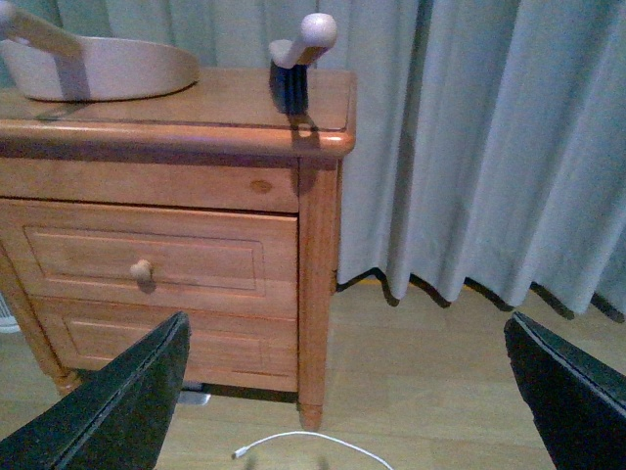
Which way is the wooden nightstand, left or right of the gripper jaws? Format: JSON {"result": "left"}
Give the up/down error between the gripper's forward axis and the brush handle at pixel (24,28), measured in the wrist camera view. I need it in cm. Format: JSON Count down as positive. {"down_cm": -6.0}
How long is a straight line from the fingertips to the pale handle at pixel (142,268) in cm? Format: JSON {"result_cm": 43.4}
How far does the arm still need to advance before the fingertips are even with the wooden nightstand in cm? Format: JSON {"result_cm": 31.8}
